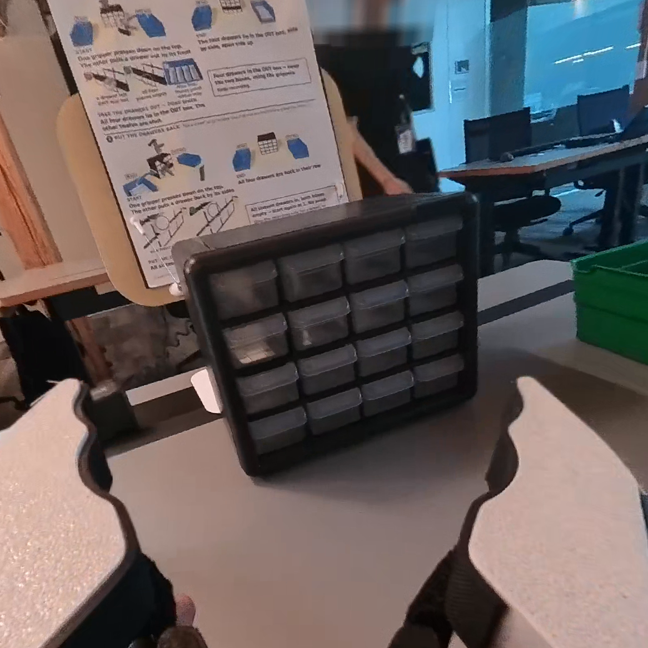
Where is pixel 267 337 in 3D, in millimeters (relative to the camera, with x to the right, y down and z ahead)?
(-51, 15, 386)

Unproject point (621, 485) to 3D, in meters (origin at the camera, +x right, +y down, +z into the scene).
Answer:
(0.055, 0.031, 0.082)

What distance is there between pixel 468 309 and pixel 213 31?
430 mm

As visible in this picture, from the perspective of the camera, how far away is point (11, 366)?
10.421ft

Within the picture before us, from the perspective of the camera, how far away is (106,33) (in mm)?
531

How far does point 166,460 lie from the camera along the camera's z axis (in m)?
0.48

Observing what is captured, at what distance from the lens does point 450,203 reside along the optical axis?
0.42m

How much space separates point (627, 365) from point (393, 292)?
0.996 feet

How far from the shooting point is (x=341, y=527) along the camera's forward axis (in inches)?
13.48

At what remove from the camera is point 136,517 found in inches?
15.36

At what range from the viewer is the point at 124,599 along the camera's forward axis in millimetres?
61

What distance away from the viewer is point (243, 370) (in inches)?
15.22

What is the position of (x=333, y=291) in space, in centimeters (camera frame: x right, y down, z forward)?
(0.6, -2.4, 40.7)

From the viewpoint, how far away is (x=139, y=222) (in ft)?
1.75
